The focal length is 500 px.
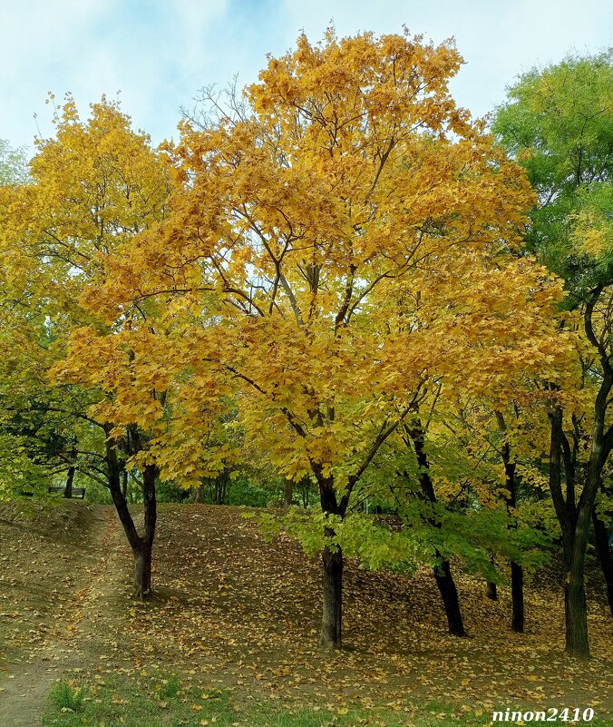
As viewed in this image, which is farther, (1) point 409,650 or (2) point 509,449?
(2) point 509,449

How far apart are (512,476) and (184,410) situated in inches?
382

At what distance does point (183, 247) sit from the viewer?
676 cm

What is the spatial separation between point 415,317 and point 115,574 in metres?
11.2

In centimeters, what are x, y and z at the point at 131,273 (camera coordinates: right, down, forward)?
(-247, -127, 701)

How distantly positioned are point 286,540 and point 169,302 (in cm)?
1341

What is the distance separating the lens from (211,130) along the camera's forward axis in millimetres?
7863

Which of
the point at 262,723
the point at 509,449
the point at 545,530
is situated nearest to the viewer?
the point at 262,723

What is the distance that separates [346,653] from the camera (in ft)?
30.2

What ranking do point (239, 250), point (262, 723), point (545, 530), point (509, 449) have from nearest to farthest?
1. point (262, 723)
2. point (239, 250)
3. point (509, 449)
4. point (545, 530)

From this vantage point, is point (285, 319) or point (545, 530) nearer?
point (285, 319)

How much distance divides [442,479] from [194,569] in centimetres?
807

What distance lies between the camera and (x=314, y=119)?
8.77 meters

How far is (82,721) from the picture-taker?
5613 mm

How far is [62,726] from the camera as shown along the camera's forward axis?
5445mm

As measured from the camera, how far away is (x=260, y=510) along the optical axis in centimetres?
2242

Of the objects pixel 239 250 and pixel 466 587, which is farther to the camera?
pixel 466 587

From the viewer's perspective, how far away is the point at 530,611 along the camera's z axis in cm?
1666

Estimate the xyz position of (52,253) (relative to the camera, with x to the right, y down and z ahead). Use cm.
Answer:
(-548, -236, 1068)

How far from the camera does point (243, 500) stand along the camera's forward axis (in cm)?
3416

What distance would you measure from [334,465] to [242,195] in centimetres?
537

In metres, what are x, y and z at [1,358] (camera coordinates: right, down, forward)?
(-5.85, -0.10, 9.52)

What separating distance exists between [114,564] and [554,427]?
41.2ft
